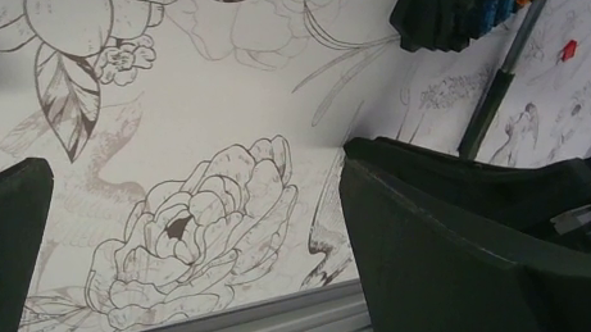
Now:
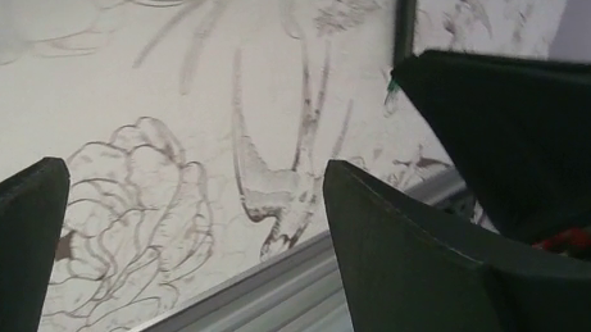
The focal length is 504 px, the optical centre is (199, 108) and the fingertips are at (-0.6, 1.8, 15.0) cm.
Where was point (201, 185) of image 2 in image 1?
[290, 207]
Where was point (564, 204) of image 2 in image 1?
out of view
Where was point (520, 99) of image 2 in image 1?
out of view
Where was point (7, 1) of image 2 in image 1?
[237, 10]
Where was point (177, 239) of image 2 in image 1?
[254, 248]
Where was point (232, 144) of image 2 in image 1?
[325, 179]
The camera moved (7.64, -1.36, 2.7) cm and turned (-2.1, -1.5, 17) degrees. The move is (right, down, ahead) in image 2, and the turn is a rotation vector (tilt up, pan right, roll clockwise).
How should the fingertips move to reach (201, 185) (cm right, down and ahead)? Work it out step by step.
Match in image 1: (290, 207)
Lens distortion: small
Without the rotation = (290, 207) rotated by (2.1, 1.5, -17) degrees = (325, 156)
Disparity in x = 325 − 201 = 124 px
Pixels from centre = 325 − 199 = 126 px
Depth = (focal length × move right − pixels from centre × move ahead) / disparity = (504 × 7.64 − 126 × 2.7) / 124 = (3850.56 − 340.2) / 124 = 3510.36 / 124 = 28.3 cm
Right of the camera = (x − centre x) × depth / focal length = (201 − 199) × 28.3 / 504 = 0.1 cm
Down from the camera = (y − centre y) × depth / focal length = (185 − 108) × 28.3 / 504 = 4.3 cm
From the fingertips = (right, down, depth) − fingertips = (0.1, 4.3, 28.3) − (-0.6, 1.8, 15.0) = (0.7, 2.5, 13.3) cm
Is that point where the fingertips would close? no
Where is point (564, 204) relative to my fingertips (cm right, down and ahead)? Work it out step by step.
Match in image 1: out of view, so can't triangulate
Depth by eye ≈ 17.5 cm
Right of the camera ≈ 12.9 cm
Down from the camera ≈ 3.4 cm
From the fingertips = (right, down, depth) − fingertips = (12.9, 3.4, 17.5) − (-0.6, 1.8, 15.0) = (13.5, 1.6, 2.5) cm
Is that point where the fingertips would close? no
